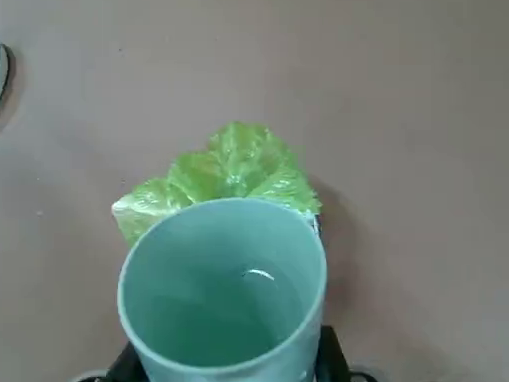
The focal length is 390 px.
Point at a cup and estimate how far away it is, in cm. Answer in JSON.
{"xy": [221, 285], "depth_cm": 16.9}
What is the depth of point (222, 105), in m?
0.38
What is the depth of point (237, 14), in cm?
40.9
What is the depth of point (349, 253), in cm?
29.9
